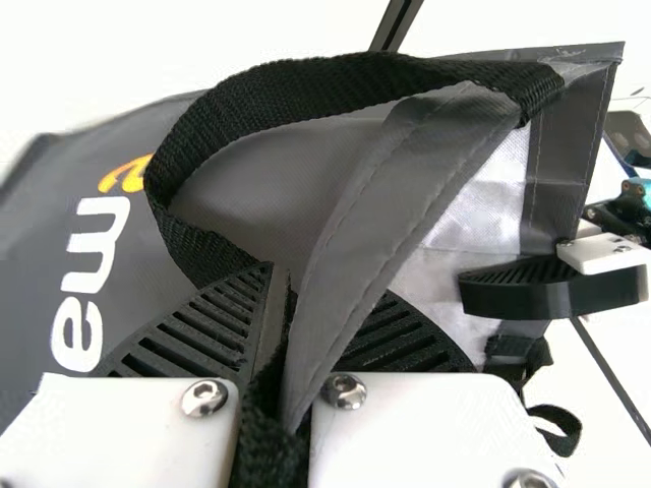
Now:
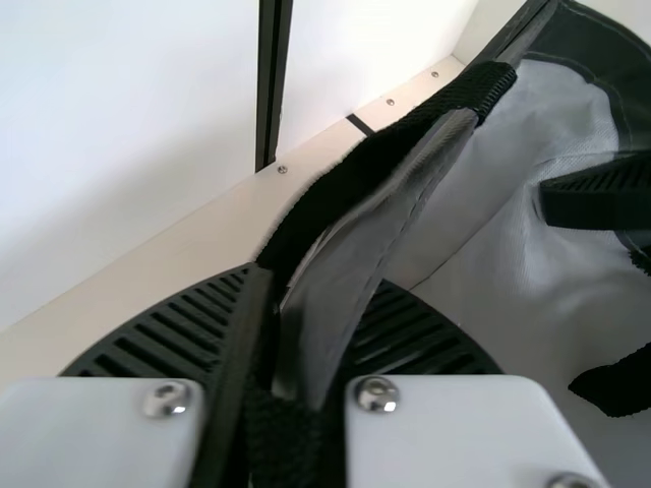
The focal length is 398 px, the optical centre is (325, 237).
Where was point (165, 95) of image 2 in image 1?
out of view
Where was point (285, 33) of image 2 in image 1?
out of view
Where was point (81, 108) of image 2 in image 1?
out of view
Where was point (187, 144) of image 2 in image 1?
[284, 57]
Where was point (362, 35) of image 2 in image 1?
[505, 20]
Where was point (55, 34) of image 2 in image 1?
out of view
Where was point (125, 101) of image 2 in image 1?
out of view
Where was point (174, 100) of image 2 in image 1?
out of view
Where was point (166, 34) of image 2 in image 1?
out of view
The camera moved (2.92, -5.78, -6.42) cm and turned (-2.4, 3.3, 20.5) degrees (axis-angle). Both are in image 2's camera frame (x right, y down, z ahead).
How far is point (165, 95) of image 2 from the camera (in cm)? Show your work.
In image 1: out of view, so can't triangulate
Depth: about 35.6 cm
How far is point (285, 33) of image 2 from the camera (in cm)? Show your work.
In image 1: out of view, so can't triangulate
Depth: about 40.6 cm
